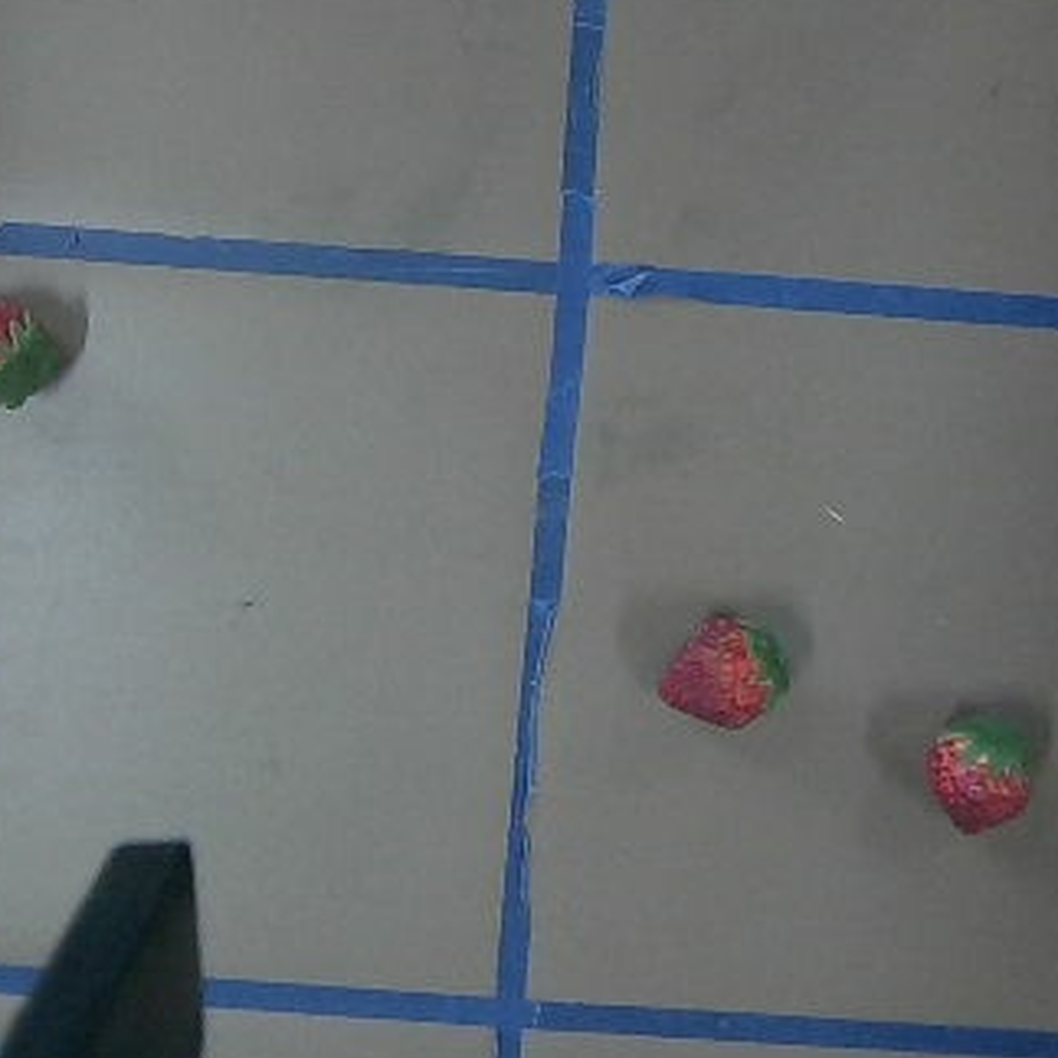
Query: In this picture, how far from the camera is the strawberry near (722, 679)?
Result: 45.0 cm.
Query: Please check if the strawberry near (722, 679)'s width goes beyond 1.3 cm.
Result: Yes.
